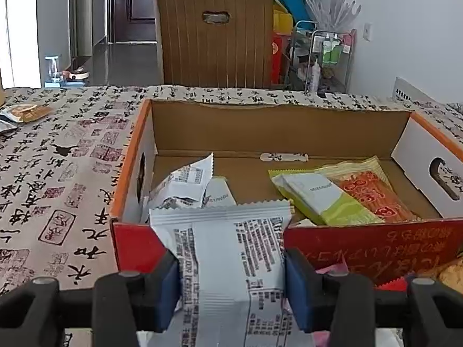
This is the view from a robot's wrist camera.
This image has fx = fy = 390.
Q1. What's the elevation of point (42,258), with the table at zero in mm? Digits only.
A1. 0

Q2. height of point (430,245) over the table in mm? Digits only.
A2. 46

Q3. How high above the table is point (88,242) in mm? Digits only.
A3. 0

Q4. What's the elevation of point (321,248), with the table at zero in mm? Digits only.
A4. 52

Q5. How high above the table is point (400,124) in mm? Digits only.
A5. 51

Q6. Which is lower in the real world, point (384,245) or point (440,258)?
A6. point (440,258)

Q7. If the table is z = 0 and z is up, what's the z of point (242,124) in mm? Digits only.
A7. 42

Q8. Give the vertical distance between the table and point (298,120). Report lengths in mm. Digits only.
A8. 48

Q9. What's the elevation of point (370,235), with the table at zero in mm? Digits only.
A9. 61

